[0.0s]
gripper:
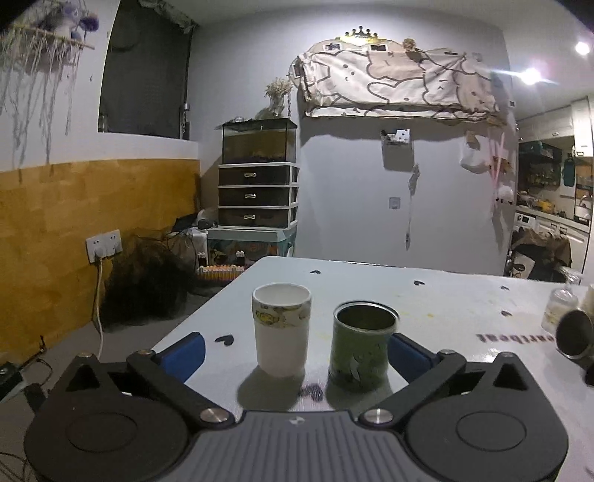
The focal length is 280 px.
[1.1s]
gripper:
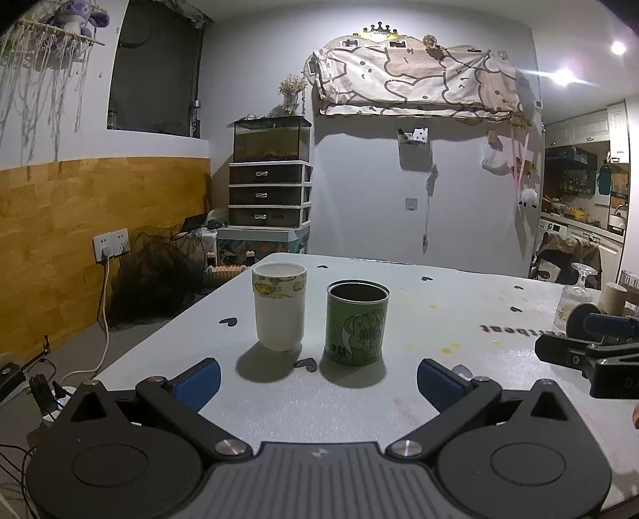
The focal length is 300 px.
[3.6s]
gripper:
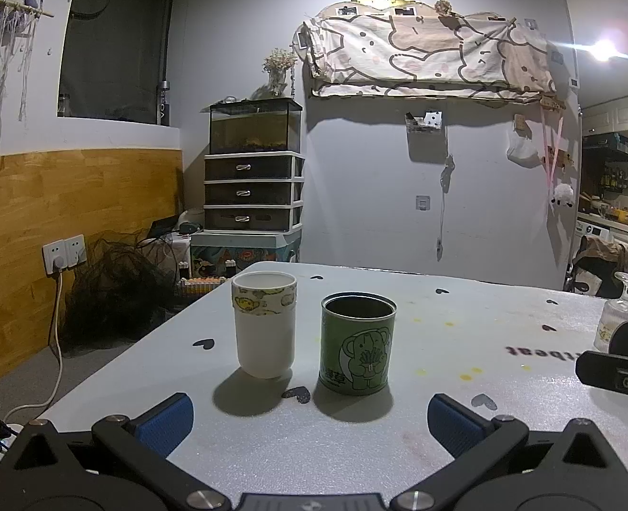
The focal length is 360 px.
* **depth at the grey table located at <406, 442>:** 257 mm
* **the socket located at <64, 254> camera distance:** 854 mm
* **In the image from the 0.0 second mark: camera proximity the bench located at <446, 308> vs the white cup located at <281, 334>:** the white cup
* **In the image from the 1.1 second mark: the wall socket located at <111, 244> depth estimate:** 842 mm
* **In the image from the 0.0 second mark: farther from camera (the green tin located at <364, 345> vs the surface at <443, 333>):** the surface at <443, 333>
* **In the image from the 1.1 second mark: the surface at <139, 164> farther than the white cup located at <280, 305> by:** 587 mm
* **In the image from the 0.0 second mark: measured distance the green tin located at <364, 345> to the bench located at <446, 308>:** 307 mm
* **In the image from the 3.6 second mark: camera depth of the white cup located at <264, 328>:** 328 mm
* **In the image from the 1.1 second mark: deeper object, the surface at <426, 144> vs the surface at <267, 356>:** the surface at <426, 144>
